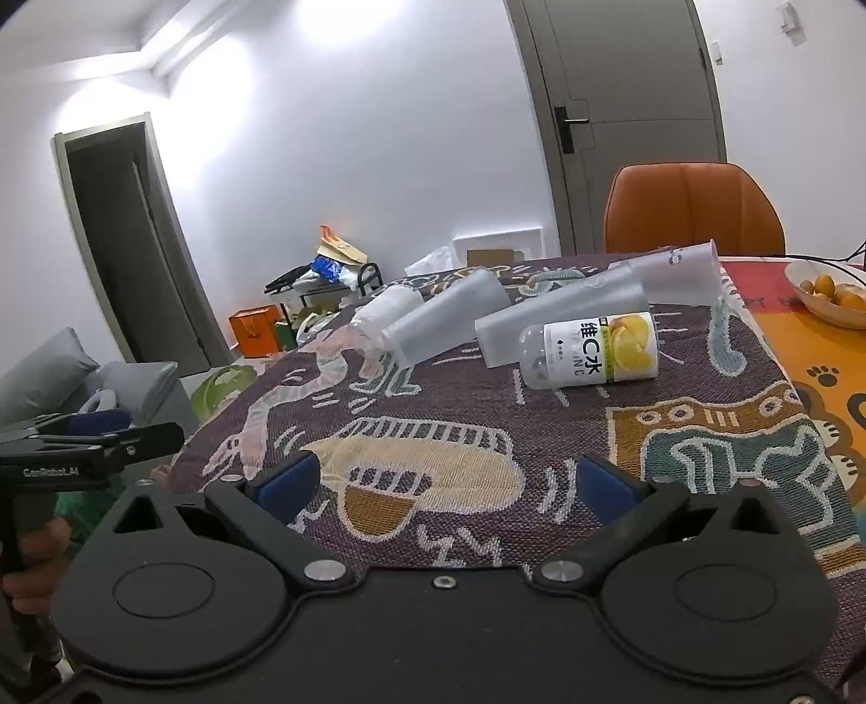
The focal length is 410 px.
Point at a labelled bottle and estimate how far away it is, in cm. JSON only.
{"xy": [615, 348], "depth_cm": 32.7}
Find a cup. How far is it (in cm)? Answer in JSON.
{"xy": [443, 324], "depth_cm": 47.8}
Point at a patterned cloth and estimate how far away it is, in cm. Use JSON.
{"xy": [449, 463], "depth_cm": 32.7}
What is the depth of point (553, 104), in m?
1.499
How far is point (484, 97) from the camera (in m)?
1.579
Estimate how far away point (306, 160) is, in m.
2.001
